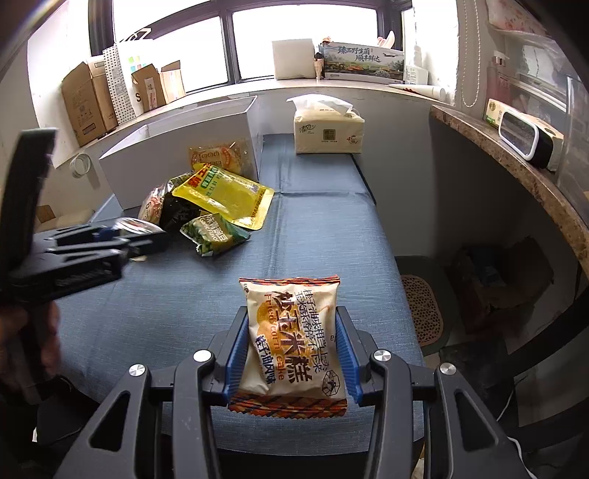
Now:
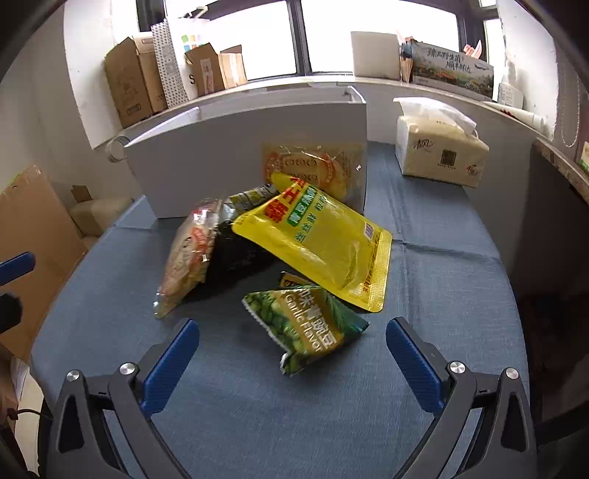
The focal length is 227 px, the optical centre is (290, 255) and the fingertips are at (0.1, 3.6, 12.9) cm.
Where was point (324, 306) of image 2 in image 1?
[220, 222]
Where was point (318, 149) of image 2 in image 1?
[220, 145]
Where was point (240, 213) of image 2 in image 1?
[176, 186]
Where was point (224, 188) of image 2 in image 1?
[168, 179]
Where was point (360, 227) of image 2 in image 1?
[247, 186]
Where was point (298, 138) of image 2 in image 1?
[208, 141]
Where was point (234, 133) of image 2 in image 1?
[170, 144]
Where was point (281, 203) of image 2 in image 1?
[197, 177]
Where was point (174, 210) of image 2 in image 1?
[136, 200]
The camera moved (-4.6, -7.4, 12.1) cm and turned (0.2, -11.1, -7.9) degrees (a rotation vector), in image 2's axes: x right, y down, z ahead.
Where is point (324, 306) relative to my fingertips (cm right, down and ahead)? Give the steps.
Same point in image 1: (220, 222)
Lens distortion: small
Without the rotation = (220, 222) rotated by (-0.2, 11.1, 7.9) degrees = (271, 218)
Disparity in y = 218 − 306 = -88 px
Pixels from centre = 218 − 255 = -37 px
Depth = (focal length × move down − pixels from centre × move ahead) ÷ disparity = (227 × (-7.4) − (-37) × 12.1) ÷ (-88) = (-1679.8 − (-447.7)) ÷ (-88) = -1232.1 ÷ (-88) = 14.0 cm
Right of the camera ≈ 2.2 cm
Down from the camera ≈ 3.3 cm
From the fingertips = (right, down, depth) − fingertips = (2.2, 3.3, 14.0) − (0.1, 3.6, 12.9) = (2.1, -0.3, 1.1) cm
If I closed now, would that point be between the fingertips? maybe
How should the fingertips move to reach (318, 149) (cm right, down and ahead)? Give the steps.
Same point in image 1: (220, 145)
Lens distortion: too large to triangulate
Estimated depth ≈ 18.6 cm
Right of the camera ≈ 2.5 cm
Down from the camera ≈ -9.4 cm
From the fingertips = (right, down, depth) − fingertips = (2.5, -9.4, 18.6) − (0.1, 3.6, 12.9) = (2.4, -13.0, 5.7) cm
If I closed now, would that point be between the fingertips? no
